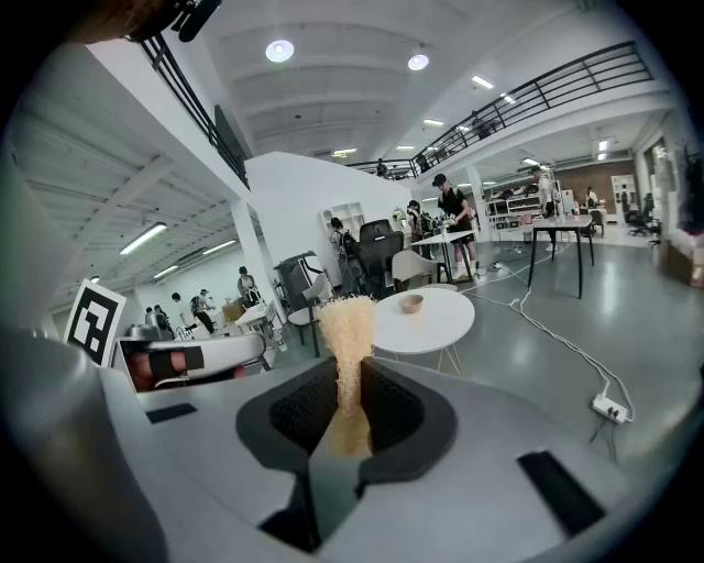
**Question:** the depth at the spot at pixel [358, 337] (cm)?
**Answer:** 10.2

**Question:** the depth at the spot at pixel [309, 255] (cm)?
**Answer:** 255.2

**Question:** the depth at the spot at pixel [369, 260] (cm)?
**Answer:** 162.0

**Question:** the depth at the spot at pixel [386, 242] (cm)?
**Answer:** 154.9

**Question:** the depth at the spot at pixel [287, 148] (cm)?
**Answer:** 456.6

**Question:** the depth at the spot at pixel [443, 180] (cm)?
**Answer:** 203.2

